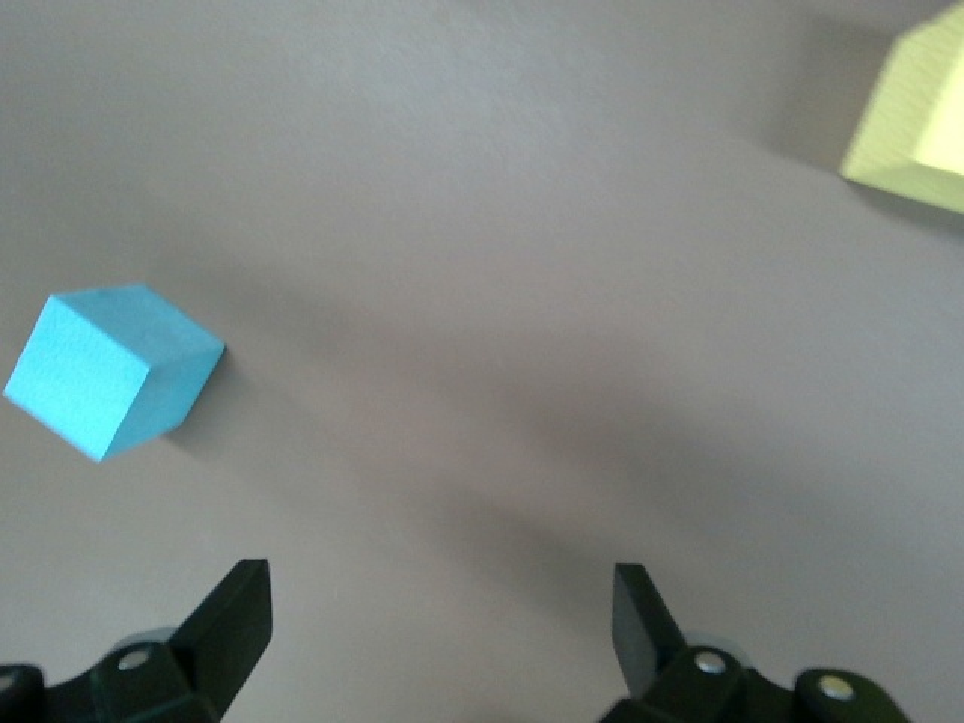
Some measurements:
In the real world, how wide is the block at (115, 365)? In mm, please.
89
